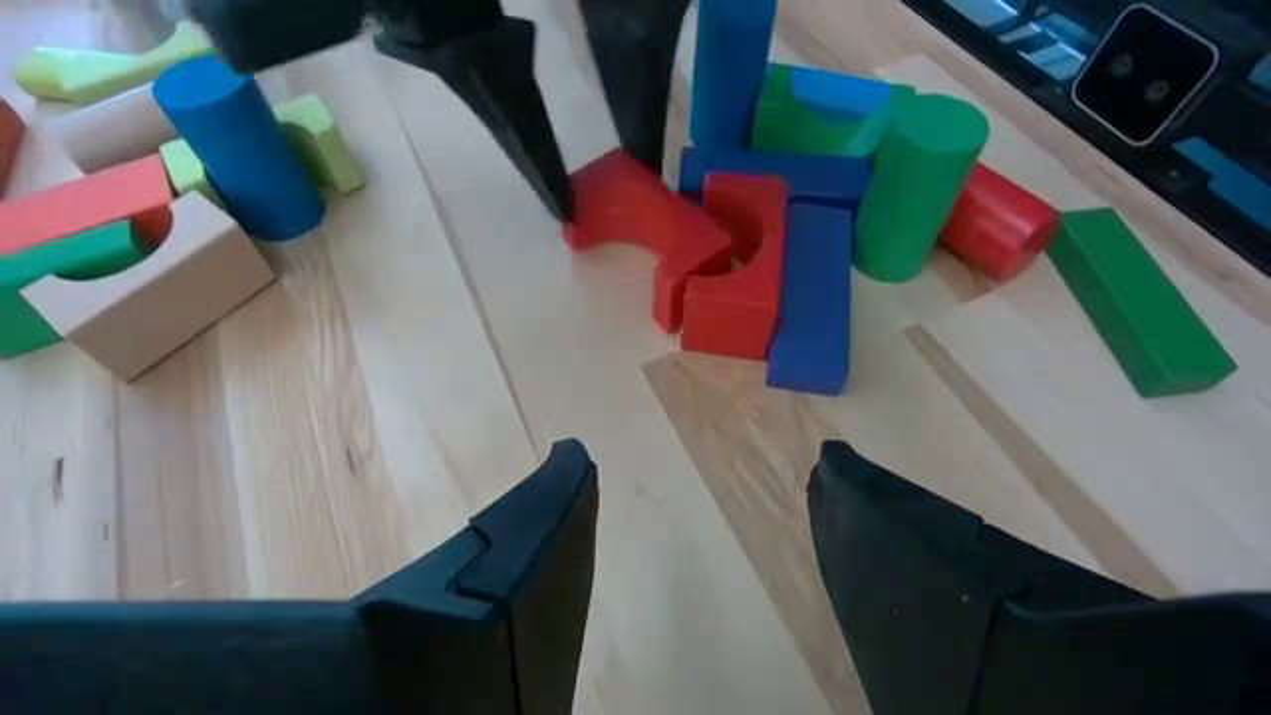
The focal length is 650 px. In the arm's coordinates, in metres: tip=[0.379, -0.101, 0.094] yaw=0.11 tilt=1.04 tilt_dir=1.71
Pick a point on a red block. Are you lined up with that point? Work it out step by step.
Red block: pixel (735, 298)
Where the gripper would land if lowered straight down: (695, 627)
Gap right in the image ≈ 0.016 m
Gap up in the image ≈ 0.087 m
Image right, in the arm's axes = (cos(yaw), sin(yaw)) = (cos(0.11), sin(0.11)) = (0.994, 0.110)
Image up, in the arm's axes = (-sin(yaw), cos(yaw)) = (-0.110, 0.994)
Move = gap right × image right + gap up × image up = 0.016 × (0.994, 0.110) + 0.087 × (-0.110, 0.994) = (0.006, 0.088) m
Target = tip + move = (0.379, -0.101) + (0.006, 0.088) = (0.385, -0.013) m
Distance to move = √(0.006² + 0.088²) = 0.088 m
Lined up (within 0.02 m)? 0.088 ≥ 0.02, so no
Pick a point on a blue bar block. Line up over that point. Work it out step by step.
Blue bar block: pixel (213, 106)
Where the gripper would land if lowered straight down: (695, 627)
Gap right in the image ≈ -0.150 m
Gap up in the image ≈ 0.139 m
Image right, in the arm's axes = (cos(yaw), sin(yaw)) = (cos(0.11), sin(0.11)) = (0.994, 0.110)
Image up, in the arm's axes = (-sin(yaw), cos(yaw)) = (-0.110, 0.994)
Move = gap right × image right + gap up × image up = -0.150 × (0.994, 0.110) + 0.139 × (-0.110, 0.994) = (-0.164, 0.122) m
Target = tip + move = (0.379, -0.101) + (-0.164, 0.122) = (0.215, 0.021) m
Distance to move = √((-0.164)² + 0.122²) = 0.204 m
Lined up before the move (within 0.02 m)? 0.204 ≥ 0.02, so no
